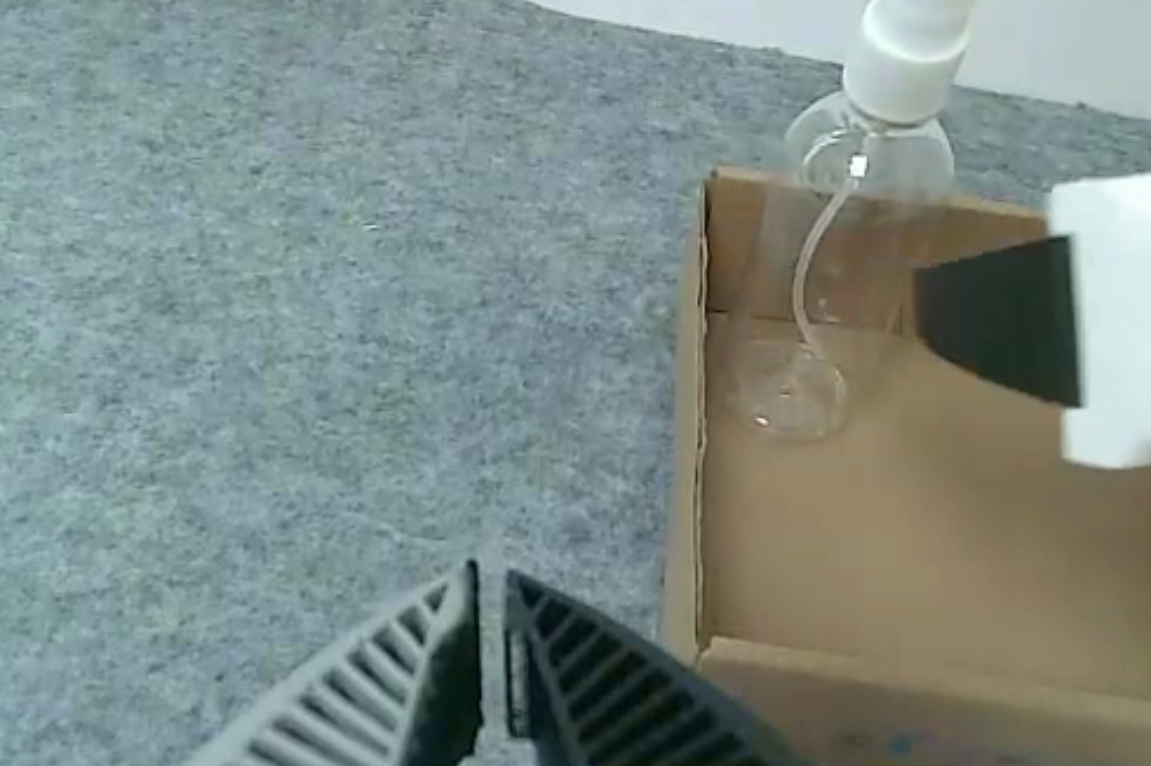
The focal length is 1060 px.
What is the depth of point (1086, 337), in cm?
13.2
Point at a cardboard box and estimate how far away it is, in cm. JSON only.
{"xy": [968, 616], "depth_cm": 27.9}
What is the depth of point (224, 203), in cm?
35.3
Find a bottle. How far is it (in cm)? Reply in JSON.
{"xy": [870, 142], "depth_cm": 23.9}
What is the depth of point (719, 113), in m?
0.41
